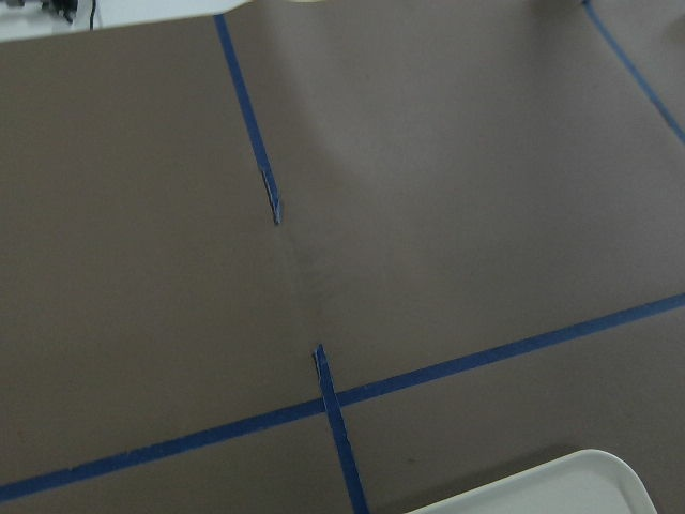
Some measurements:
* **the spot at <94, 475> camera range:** 11.5 inches
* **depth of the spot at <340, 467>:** 11.9 inches
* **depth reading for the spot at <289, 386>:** 12.5 inches
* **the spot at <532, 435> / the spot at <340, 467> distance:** 4.9 inches
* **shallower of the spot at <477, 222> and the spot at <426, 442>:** the spot at <426, 442>
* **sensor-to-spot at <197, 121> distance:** 15.5 inches
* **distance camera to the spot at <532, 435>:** 12.5 inches
